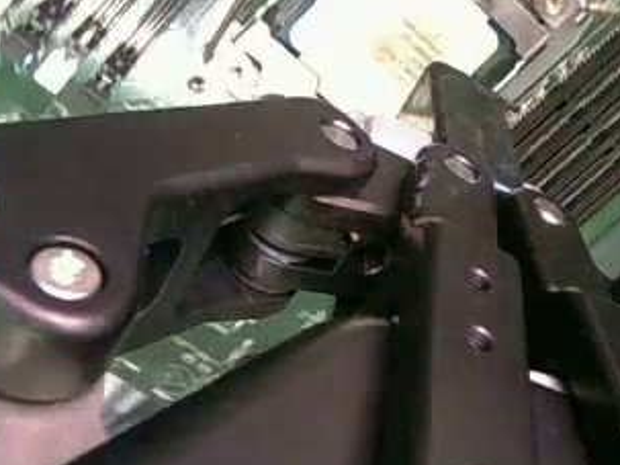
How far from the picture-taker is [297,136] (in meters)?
0.106

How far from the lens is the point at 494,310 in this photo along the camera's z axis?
0.288 feet

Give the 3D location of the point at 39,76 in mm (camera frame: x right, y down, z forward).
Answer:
(-67, -39, 206)

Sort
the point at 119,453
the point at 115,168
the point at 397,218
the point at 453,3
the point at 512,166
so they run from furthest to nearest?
1. the point at 453,3
2. the point at 512,166
3. the point at 397,218
4. the point at 115,168
5. the point at 119,453

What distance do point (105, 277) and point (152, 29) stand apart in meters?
0.154

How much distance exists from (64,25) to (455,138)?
0.121 metres

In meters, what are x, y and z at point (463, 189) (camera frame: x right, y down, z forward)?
(0.022, -0.006, 0.115)

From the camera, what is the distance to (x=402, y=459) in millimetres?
68

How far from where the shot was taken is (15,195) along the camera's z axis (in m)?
0.076

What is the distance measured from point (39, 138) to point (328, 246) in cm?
4.2

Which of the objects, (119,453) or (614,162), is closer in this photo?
(119,453)

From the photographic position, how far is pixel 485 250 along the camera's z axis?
98 mm

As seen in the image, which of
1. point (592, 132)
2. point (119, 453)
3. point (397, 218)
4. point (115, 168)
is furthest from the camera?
point (592, 132)

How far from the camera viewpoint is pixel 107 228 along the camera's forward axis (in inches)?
3.08

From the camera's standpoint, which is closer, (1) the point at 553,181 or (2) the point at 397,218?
(2) the point at 397,218

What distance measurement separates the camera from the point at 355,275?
116mm

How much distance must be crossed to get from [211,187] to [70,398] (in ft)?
0.093

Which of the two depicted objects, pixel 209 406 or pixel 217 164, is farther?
pixel 217 164

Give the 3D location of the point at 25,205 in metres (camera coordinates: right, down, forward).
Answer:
(-0.025, -0.003, 0.076)

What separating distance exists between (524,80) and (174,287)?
0.145 m

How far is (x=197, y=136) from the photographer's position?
3.81 inches

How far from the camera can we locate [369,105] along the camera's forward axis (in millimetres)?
217
